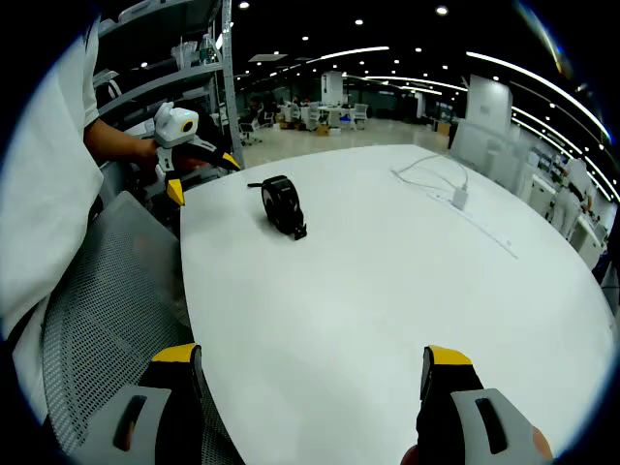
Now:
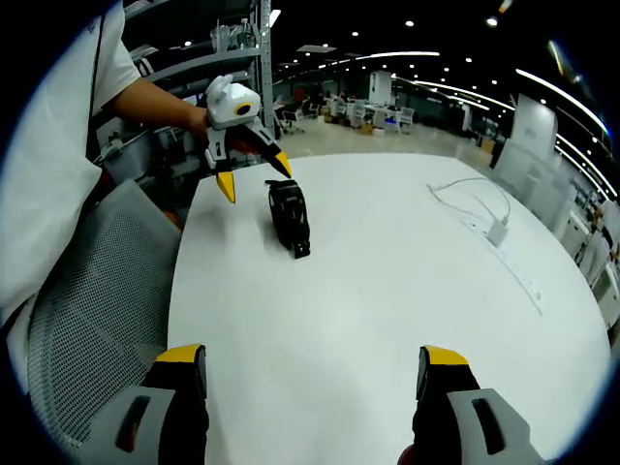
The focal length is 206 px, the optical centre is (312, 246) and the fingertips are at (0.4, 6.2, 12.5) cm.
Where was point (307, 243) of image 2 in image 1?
[303, 225]
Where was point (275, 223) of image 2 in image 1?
[269, 216]
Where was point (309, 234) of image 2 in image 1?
[303, 218]
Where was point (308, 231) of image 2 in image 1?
[302, 215]
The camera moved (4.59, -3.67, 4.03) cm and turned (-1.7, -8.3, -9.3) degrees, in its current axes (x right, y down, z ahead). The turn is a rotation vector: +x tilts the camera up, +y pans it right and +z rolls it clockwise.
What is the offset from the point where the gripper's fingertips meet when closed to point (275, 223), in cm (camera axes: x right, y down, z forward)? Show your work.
In image 1: (269, 216)
Lens distortion: small
With the camera's turn undone = (269, 216) rotated by (1.7, 8.3, 9.3) degrees = (305, 206)
Shift in x = 305 - 275 = 30 px
Pixels from centre = 305 - 312 = -7 px
Depth = (focal length × move right - pixels from centre × move ahead) / shift = (206 × 4.59 - (-7) × 4.03) / 30 = (945.54 - (-28.21)) / 30 = 973.75 / 30 = 32.5 cm
Right of the camera = (x - centre x) × depth / focal length = (275 - 312) × 32.5 / 206 = -5.8 cm
Down from the camera = (y - centre y) × depth / focal length = (223 - 246) × 32.5 / 206 = -3.6 cm
From the fingertips = (right, down, depth) - fingertips = (-5.8, -3.6, 32.5) - (0.4, 6.2, 12.5) = (-6.2, -9.8, 20.0) cm
Between the fingers? no
